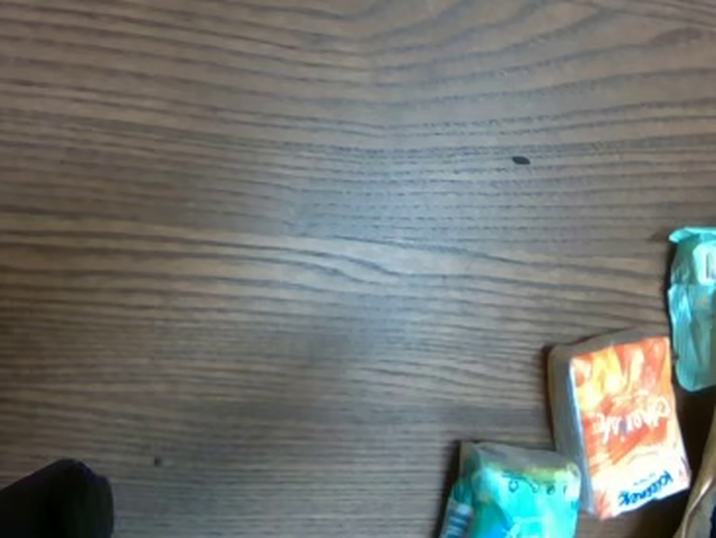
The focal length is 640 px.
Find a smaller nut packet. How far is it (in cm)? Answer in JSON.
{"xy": [611, 392], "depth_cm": 27.8}
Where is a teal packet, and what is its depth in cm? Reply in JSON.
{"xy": [511, 517], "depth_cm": 25.9}
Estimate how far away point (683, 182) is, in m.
0.314
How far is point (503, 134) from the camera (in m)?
0.292
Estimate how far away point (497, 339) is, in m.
0.292
